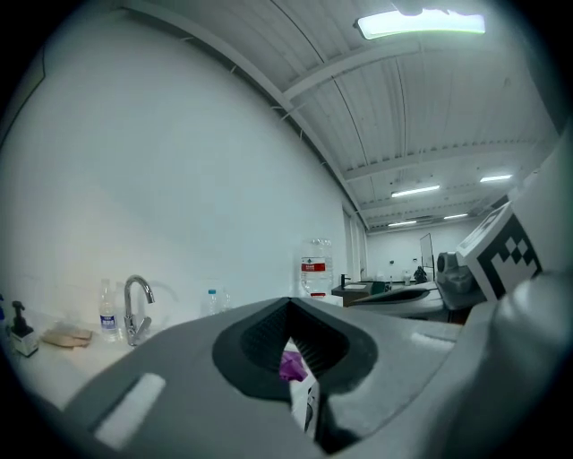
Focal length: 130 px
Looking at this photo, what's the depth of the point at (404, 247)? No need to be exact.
Depth: 3.8 m.

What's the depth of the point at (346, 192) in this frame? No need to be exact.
Depth: 2.8 m.

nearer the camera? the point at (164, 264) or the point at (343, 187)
That's the point at (164, 264).

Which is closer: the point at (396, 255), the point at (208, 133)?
The point at (208, 133) sits closer.

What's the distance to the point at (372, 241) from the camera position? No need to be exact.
It's 4.4 m away.

